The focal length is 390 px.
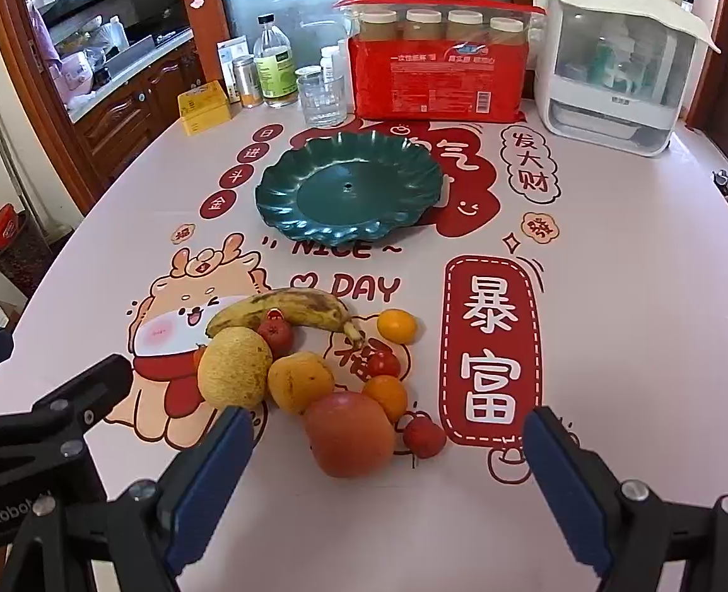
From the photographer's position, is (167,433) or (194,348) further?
(194,348)

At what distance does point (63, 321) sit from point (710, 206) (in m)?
1.019

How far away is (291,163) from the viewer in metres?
0.522

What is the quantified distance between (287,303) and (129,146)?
154.8 cm

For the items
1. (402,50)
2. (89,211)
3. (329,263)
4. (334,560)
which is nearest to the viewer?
(334,560)

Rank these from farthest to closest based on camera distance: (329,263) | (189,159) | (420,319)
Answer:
1. (189,159)
2. (329,263)
3. (420,319)

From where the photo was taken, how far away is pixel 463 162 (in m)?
0.525

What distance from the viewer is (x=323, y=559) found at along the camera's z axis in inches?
9.60

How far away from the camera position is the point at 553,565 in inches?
8.55

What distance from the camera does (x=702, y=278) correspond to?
0.358 metres

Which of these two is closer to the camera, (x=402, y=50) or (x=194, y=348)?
(x=194, y=348)

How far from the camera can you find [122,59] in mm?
1221

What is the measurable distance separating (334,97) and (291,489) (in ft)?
1.907

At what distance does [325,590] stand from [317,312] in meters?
0.241

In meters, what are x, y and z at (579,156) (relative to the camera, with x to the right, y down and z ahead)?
(0.346, -0.230, 0.526)

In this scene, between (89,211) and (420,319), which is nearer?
(420,319)

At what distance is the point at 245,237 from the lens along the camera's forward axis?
467 mm

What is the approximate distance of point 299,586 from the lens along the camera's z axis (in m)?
0.231

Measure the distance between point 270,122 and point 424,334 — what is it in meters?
0.535

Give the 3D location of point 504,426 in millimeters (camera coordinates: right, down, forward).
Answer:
(117, 110, 295)

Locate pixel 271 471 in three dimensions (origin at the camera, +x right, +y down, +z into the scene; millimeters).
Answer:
(-79, 145, 291)

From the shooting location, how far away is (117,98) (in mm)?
1220

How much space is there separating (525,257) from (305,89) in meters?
0.447
